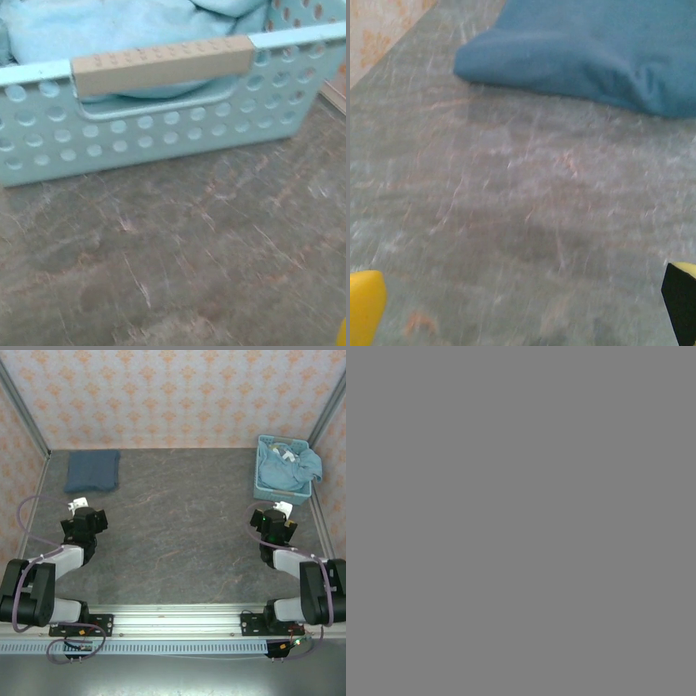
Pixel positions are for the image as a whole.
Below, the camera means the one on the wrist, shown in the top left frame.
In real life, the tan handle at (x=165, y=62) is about 7.9 cm long.
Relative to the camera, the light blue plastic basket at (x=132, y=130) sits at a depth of 19.6 cm.
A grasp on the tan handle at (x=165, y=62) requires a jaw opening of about 1.7 cm.
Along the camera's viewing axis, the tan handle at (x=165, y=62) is 15.3 cm out.
